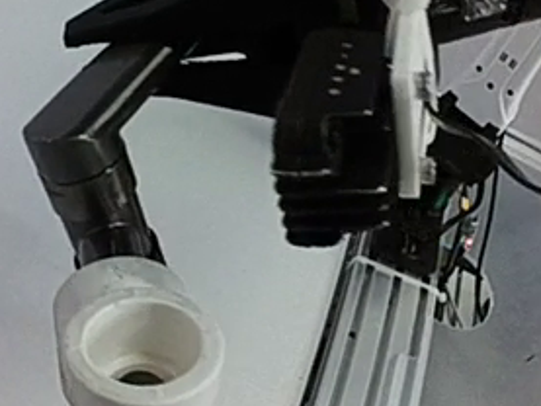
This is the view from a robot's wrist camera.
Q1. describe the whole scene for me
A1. Close view of some mechanical hardware against a pale grey surface. A black angled arm leads down to a white, hollow round fitting at the lower left. On the right there's a black ridged part, a silver metal rail and a bundle of wires by an opening.

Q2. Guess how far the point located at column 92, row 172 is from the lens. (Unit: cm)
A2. 18

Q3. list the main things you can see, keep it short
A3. white round fitting, black angled arm, black ridged part, metal rail, cables

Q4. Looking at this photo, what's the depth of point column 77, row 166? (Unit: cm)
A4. 18

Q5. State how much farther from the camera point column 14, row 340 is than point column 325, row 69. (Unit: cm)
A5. 32

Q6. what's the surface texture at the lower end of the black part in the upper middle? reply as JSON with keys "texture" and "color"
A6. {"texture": "ridged", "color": "black"}

